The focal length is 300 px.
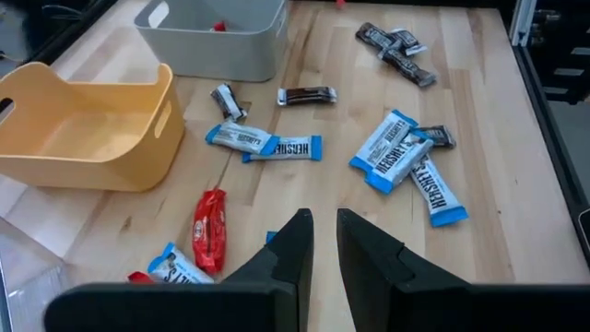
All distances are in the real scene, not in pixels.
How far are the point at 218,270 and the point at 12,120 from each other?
307 millimetres

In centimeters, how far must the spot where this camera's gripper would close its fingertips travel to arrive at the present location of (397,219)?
21.3

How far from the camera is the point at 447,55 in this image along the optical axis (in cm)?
44.2

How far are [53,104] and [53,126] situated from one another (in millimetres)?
29

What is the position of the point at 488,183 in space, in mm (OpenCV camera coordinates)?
(204, 17, 317)

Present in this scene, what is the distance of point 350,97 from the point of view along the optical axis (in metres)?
0.404

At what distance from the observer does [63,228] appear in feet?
1.033

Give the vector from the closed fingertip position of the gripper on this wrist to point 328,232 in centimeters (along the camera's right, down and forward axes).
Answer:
(2.1, 4.5, 18.7)

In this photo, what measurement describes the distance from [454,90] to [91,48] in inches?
22.98

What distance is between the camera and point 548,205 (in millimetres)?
299

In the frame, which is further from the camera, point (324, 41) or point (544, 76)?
point (544, 76)

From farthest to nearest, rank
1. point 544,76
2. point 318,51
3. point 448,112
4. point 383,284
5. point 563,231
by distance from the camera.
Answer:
point 544,76 > point 318,51 > point 448,112 > point 563,231 > point 383,284

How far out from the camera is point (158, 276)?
0.270 metres

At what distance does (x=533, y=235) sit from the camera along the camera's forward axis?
28.2 cm

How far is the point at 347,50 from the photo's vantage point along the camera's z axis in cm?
46.4

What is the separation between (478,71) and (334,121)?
22.8cm

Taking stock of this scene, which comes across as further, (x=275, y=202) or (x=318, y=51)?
(x=318, y=51)

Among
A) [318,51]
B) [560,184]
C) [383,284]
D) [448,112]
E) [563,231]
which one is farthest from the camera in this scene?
[318,51]

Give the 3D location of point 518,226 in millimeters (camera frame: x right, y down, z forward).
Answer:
(216, 56, 288)

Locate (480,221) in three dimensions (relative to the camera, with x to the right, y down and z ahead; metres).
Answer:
(0.181, 0.053, 0.293)

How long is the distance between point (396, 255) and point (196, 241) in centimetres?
25.1

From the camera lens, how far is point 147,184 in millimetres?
324

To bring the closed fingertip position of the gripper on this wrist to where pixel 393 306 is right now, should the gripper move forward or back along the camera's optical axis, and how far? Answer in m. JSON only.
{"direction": "back", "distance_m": 0.051}

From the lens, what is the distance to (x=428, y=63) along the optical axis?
1.428 ft

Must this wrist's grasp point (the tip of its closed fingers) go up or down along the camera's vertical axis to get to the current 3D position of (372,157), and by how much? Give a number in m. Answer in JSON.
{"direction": "up", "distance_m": 0.032}

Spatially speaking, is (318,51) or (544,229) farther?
(318,51)

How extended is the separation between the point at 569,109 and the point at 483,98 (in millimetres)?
369
